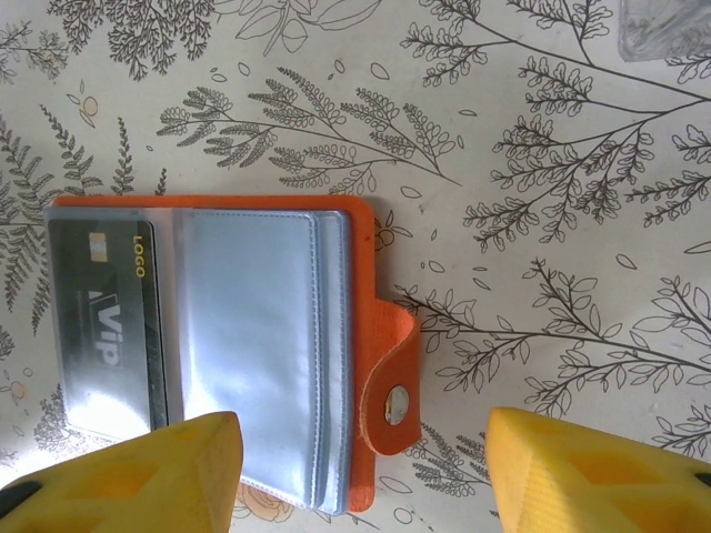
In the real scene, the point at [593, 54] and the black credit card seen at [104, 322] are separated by seven inches, point to point.
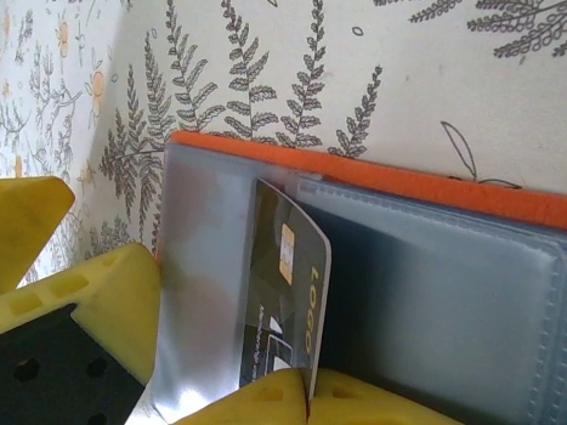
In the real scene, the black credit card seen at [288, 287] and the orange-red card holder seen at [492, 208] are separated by two inches, point to point.
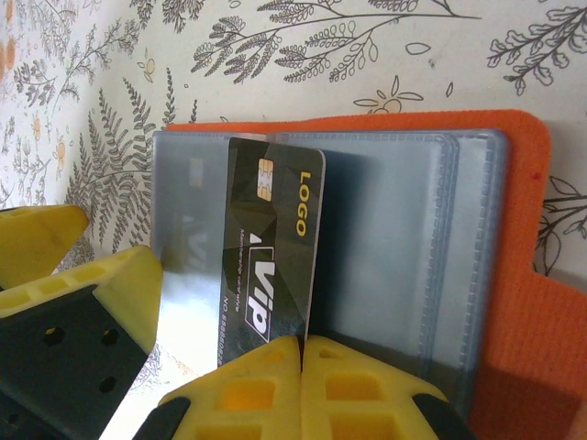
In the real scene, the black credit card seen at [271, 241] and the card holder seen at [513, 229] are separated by two inches, point to point.
